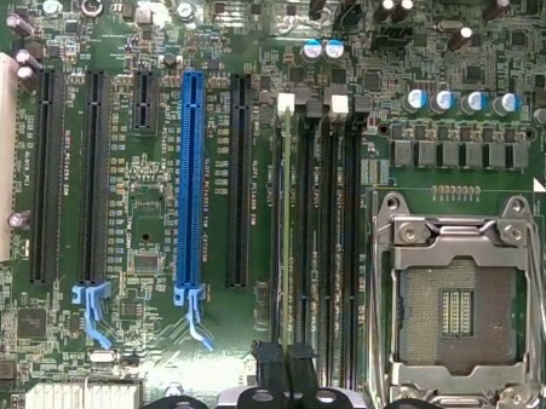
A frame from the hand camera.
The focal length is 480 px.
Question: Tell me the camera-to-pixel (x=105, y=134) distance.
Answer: 0.205m.

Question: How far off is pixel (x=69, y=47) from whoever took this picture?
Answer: 0.205m.

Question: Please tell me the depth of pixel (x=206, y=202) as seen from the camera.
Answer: 0.208m.

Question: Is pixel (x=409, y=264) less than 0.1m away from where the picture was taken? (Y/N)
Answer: N.

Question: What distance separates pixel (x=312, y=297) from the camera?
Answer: 0.209m.

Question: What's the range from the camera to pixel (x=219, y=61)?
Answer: 0.209m.

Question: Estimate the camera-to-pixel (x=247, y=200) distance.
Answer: 0.208m.

